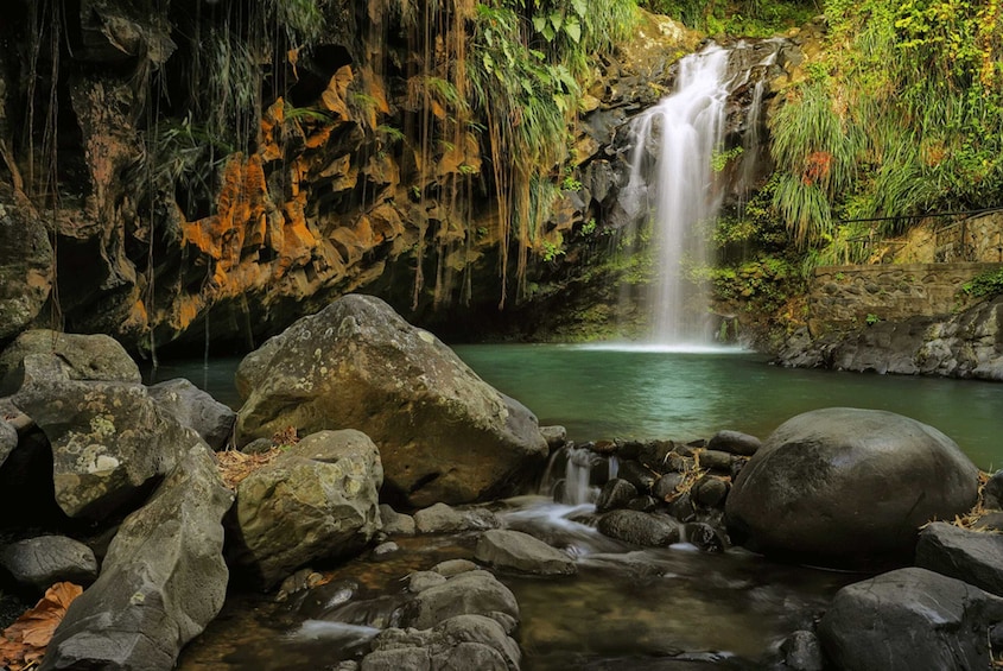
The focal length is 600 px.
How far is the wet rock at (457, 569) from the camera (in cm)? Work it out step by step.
Edges: (431, 570), (479, 567)
Physical size ~ 24.6 cm
Size in the image = sqrt((479 - 431)**2 + (570 - 567)**2) = 48 px
Depth = focal length * physical size / size in the image = 600 * 24.6 / 48 = 307.5 cm
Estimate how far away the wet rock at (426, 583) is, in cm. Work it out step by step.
Edges: (409, 592), (445, 577)
Physical size ~ 19.1 cm
Size in the image = sqrt((445 - 409)**2 + (592 - 577)**2) = 39 px
Depth = focal length * physical size / size in the image = 600 * 19.1 / 39 = 293.8 cm
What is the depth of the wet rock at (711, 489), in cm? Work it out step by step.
Edges: (691, 491), (728, 491)
Physical size ~ 24.3 cm
Size in the image = 728 - 691 = 37 px
Depth = focal length * physical size / size in the image = 600 * 24.3 / 37 = 394.1 cm
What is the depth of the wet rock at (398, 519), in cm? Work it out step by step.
Edges: (381, 520), (414, 520)
Physical size ~ 20.5 cm
Size in the image = 414 - 381 = 33 px
Depth = focal length * physical size / size in the image = 600 * 20.5 / 33 = 372.7 cm
